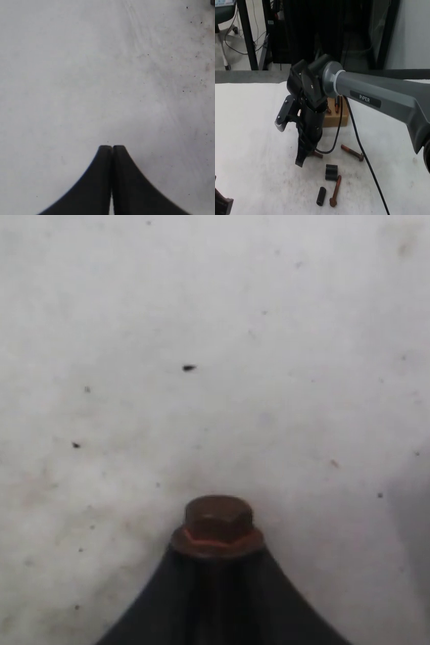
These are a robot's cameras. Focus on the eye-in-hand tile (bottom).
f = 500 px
Q1. I need the width of the rusty brown hex-flanged metal bolt at (216, 524). Roughly is fine. Answer in a sentence.
A1. From the image, the width of the rusty brown hex-flanged metal bolt at (216, 524) is estimated at 2cm.

Q2. How far from the camera would you say the rusty brown hex-flanged metal bolt at (216, 524) is? Roughly is fine. Answer in a sentence.
A2. The rusty brown hex-flanged metal bolt at (216, 524) sits 10cm from the camera.

